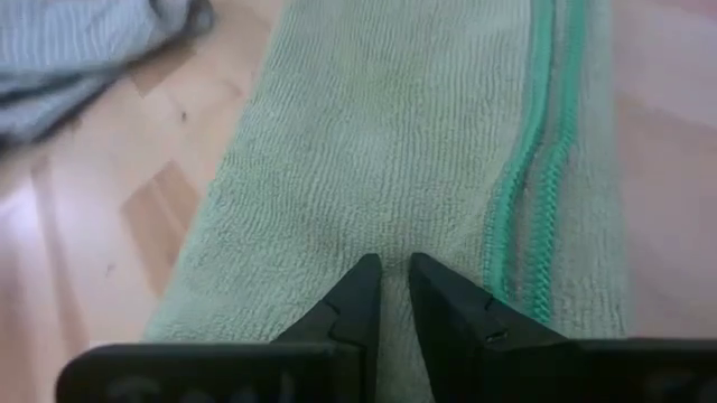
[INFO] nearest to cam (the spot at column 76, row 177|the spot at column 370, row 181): the spot at column 370, row 181
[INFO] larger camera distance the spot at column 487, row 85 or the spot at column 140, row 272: the spot at column 140, row 272
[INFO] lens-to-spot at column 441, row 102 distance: 14.1 cm
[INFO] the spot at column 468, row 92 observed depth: 14.0 cm
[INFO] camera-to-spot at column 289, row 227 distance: 12.8 cm
